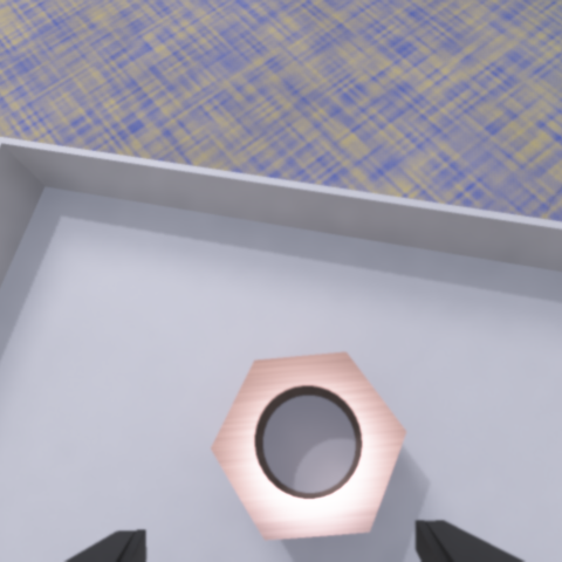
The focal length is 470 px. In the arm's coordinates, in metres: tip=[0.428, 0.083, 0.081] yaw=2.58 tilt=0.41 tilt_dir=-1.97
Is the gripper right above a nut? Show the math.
Nut: pixel (249, 434)
Where the gripper would land: (286, 527)
Offset right in the picture ≈ -0.006 m
Offset up in the picture ≈ 0.021 m
Picture right, in the arm's axes = (cos(yaw), sin(yaw)) = (cos(2.58), sin(2.58)) = (-0.846, 0.533)
Picture up, in the arm's axes = (-sin(yaw), cos(yaw)) = (-0.533, -0.846)
Move = offset right · picture right + offset up · picture up = -0.006 · (-0.846, 0.533) + 0.021 · (-0.533, -0.846) = (-0.006, -0.021) m
New position = tip + move = (0.428, 0.083) + (-0.006, -0.021) = (0.422, 0.062) m
Distance to move = √((-0.006)² + (-0.021)²) = 0.022 m
Lined up (within 0.02 m)? 0.022 ≥ 0.02, so no
